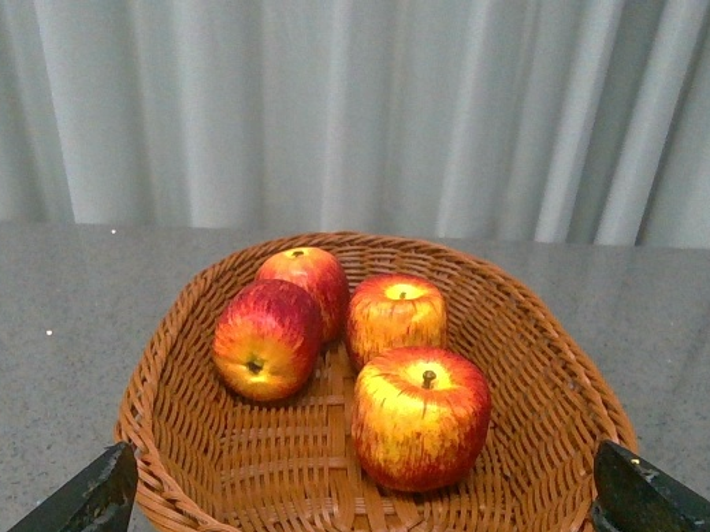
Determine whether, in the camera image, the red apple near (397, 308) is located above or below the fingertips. above
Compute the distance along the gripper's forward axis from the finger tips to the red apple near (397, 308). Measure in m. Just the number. 0.219
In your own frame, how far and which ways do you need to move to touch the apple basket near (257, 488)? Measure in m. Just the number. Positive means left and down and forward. [0.034, 0.139, 0.126]
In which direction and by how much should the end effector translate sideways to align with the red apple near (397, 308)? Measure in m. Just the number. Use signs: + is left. -0.046
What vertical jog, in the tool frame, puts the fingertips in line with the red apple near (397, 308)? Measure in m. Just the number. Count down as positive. 0.082
